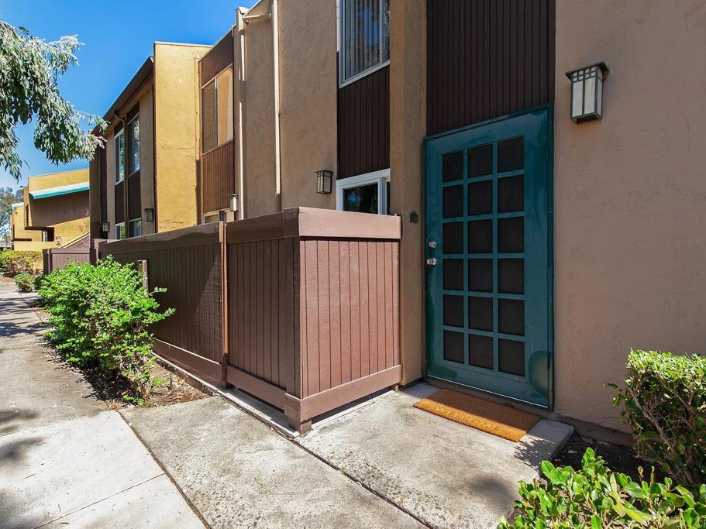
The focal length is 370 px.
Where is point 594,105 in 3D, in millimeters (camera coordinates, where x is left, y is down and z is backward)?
(-1803, -1190, -2878)

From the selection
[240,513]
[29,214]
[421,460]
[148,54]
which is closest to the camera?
[240,513]

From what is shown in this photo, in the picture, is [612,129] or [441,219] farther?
[441,219]

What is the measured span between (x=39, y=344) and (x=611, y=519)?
7.34m

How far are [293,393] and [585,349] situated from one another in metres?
2.33

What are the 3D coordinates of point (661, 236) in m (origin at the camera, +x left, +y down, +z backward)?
(-2.15, -0.20, -2.70)

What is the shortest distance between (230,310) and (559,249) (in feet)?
10.1

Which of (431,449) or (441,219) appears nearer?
(431,449)

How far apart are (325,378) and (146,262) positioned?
12.1 ft

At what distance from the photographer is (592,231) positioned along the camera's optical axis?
9.80 feet

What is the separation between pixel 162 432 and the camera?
294 centimetres

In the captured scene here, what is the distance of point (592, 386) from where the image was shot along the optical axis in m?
2.96

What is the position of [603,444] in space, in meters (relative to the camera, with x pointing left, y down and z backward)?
(-1.85, 1.34, -2.86)

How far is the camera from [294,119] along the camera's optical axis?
579cm

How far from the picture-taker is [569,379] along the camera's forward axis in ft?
10.1

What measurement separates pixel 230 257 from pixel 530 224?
111 inches

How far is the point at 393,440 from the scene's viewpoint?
2.82 m

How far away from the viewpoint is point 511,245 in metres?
3.40

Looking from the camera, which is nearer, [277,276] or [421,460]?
[421,460]

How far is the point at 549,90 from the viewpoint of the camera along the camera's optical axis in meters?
3.22

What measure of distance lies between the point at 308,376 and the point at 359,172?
274 centimetres

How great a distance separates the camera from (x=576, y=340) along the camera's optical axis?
3.06 m

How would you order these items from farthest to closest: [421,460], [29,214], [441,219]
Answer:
[29,214]
[441,219]
[421,460]
